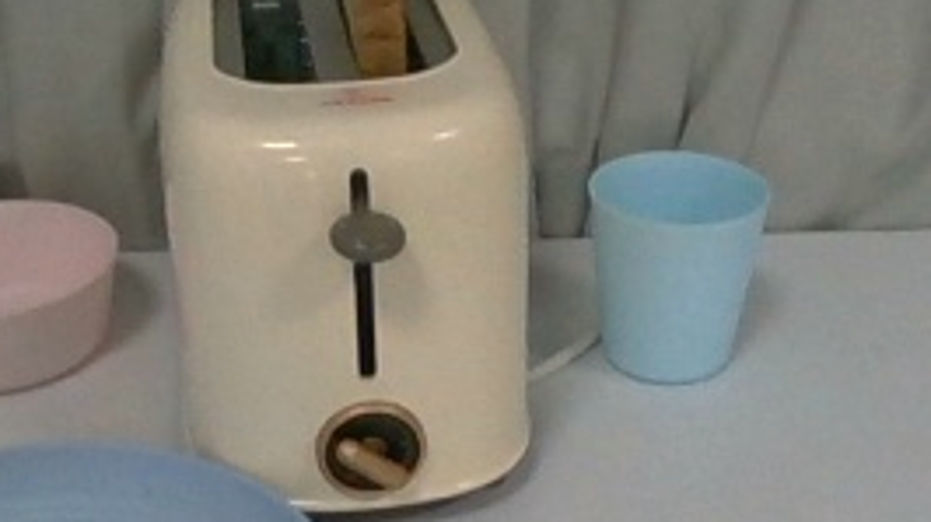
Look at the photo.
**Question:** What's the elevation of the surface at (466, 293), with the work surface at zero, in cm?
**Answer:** 9.8

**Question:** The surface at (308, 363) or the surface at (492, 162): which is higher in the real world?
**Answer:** surface at (492, 162)

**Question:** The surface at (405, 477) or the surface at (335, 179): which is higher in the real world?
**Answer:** surface at (335, 179)

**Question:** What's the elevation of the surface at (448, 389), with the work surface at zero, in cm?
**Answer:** 6.2

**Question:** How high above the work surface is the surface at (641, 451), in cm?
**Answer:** 0.0

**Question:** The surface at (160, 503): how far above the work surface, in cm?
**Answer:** 1.8

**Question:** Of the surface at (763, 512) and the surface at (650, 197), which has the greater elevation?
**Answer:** surface at (650, 197)

